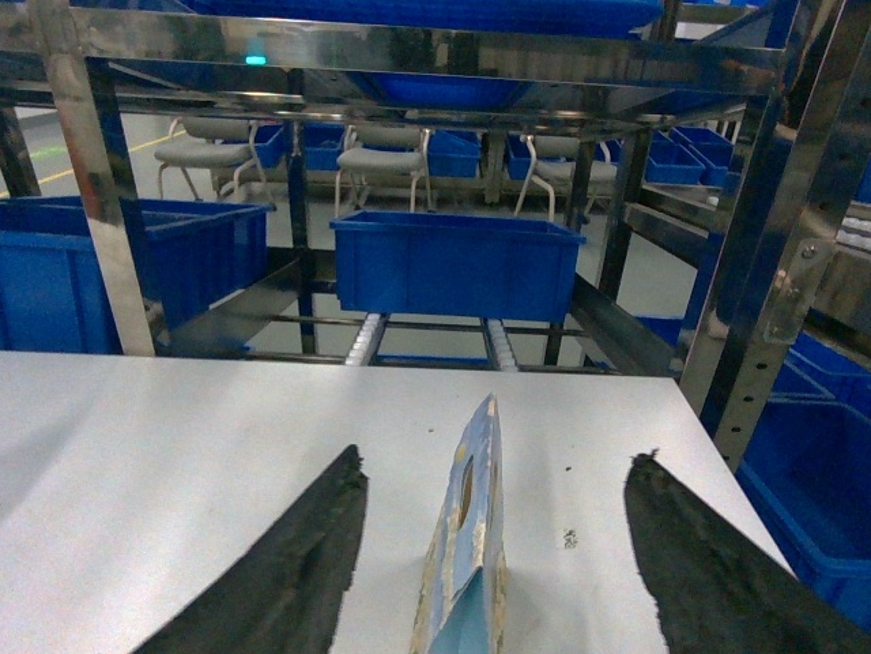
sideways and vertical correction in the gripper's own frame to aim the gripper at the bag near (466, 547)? You'd move 0.2 cm to the left and 12.9 cm down.
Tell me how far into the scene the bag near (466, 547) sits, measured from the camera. It's about 23.9 cm away.
